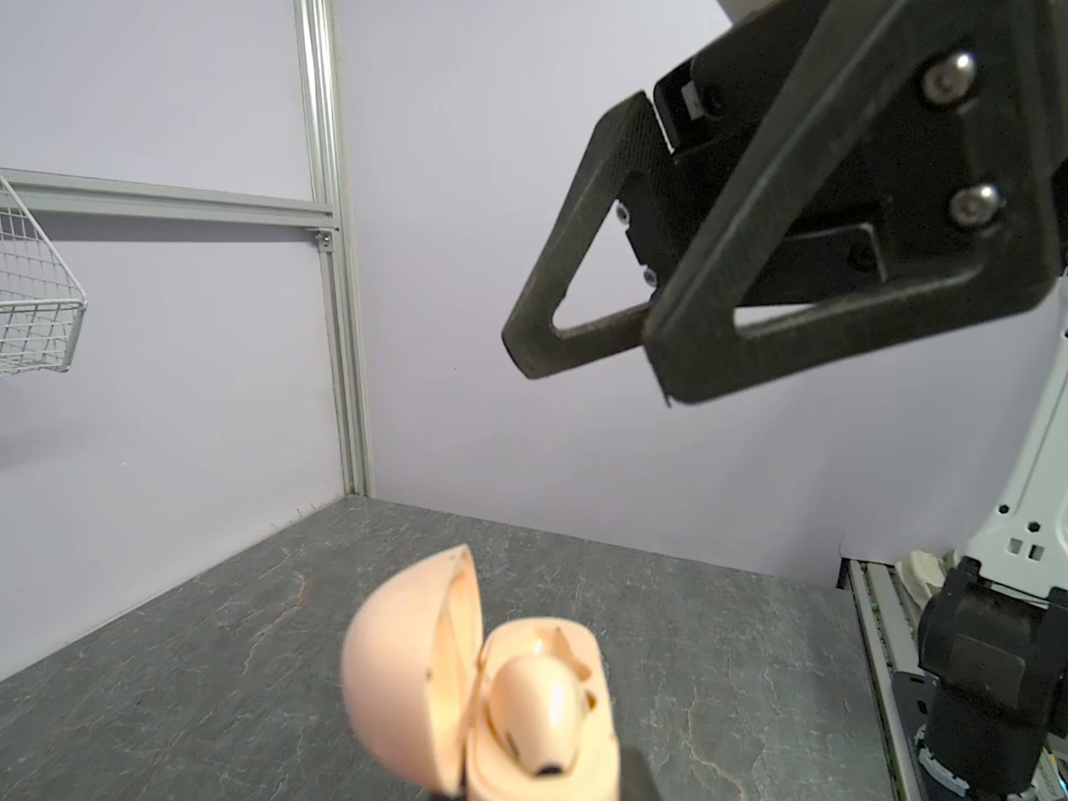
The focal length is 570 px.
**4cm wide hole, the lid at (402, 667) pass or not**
Yes.

